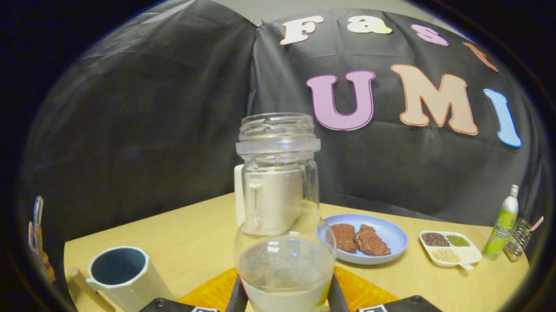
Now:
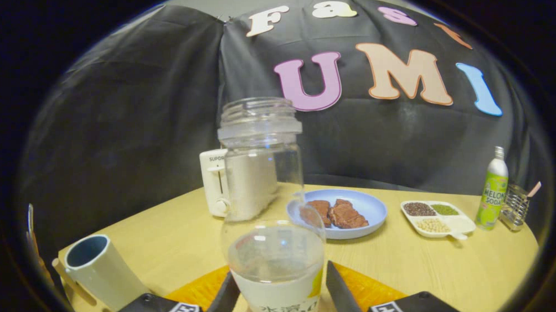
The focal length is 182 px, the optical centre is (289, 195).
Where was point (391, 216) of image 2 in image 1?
[410, 245]
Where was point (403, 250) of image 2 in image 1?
[417, 278]
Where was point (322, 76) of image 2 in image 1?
[355, 95]
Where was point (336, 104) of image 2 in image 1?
[366, 126]
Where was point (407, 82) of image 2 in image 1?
[437, 109]
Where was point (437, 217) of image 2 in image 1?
[451, 247]
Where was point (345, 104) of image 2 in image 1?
[375, 127]
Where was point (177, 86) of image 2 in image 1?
[208, 89]
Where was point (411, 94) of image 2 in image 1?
[440, 122]
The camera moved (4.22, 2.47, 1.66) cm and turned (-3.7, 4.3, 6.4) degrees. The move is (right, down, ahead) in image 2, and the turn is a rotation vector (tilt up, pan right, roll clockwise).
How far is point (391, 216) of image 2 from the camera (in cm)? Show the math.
Match in image 1: (410, 245)
Lens distortion: too large to triangulate
Estimated depth ≈ 34.3 cm
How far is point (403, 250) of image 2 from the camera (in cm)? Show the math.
Match in image 1: (417, 278)
Lens distortion: too large to triangulate
Estimated depth ≈ 23.5 cm
